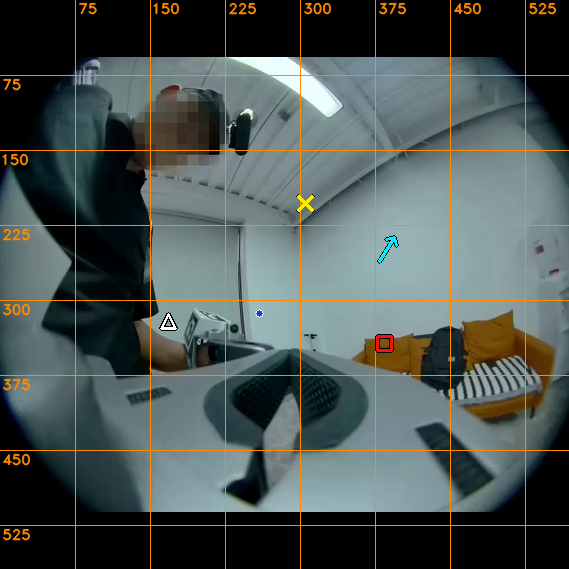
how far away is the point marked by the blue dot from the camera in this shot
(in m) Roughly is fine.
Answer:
approximately 1.6 meters
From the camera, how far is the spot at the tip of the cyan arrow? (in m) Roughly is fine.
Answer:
approximately 1.2 meters
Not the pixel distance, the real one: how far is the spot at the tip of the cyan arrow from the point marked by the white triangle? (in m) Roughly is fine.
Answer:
approximately 2.7 meters
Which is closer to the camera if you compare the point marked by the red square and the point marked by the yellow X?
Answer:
the point marked by the red square
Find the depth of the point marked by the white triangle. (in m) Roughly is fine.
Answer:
approximately 1.2 meters
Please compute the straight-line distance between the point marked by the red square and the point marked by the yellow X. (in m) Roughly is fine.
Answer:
approximately 2.3 meters
